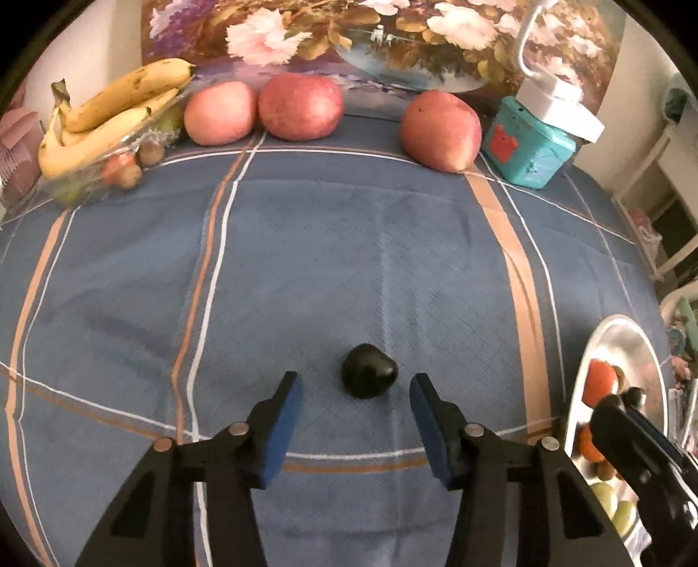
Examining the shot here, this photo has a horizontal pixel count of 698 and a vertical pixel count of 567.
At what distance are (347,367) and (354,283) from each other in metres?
0.05

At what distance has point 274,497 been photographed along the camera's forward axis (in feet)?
0.32

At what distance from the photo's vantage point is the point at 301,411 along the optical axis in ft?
0.39

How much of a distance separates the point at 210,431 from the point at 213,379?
27mm

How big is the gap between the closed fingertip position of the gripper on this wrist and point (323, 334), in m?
0.03

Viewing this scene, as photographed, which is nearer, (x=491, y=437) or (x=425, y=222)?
(x=491, y=437)

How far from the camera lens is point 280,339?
0.429ft

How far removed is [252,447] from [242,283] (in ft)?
0.31

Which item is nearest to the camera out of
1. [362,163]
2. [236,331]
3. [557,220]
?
[236,331]

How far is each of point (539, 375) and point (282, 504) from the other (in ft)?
0.55

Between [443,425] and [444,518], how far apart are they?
0.256 ft

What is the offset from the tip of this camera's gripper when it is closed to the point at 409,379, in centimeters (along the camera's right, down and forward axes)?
(2.9, 0.2, 0.1)

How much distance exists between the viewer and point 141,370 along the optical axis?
110mm

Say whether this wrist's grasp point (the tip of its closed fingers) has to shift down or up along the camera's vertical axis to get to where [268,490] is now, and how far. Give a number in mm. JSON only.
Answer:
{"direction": "down", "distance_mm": 52}

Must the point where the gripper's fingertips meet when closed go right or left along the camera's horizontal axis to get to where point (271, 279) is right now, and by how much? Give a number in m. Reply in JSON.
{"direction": "left", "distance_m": 0.045}

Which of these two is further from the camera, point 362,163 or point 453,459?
point 362,163

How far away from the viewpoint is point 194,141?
0.18 m

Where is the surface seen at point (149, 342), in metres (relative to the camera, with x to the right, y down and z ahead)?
(-0.114, 0.020, 0.118)

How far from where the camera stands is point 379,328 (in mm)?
140

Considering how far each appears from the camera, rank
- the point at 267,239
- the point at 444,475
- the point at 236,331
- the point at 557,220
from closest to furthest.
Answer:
1. the point at 444,475
2. the point at 236,331
3. the point at 267,239
4. the point at 557,220

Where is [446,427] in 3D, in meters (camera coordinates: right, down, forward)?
(0.031, 0.040, 0.078)

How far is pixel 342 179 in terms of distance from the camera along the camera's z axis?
7.08 inches

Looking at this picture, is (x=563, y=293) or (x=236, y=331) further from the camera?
(x=563, y=293)

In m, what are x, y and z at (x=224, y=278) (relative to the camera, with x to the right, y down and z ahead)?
(-0.073, -0.016, 0.139)

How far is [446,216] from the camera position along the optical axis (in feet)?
0.58

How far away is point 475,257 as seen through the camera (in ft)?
0.54

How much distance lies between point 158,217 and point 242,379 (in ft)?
0.45
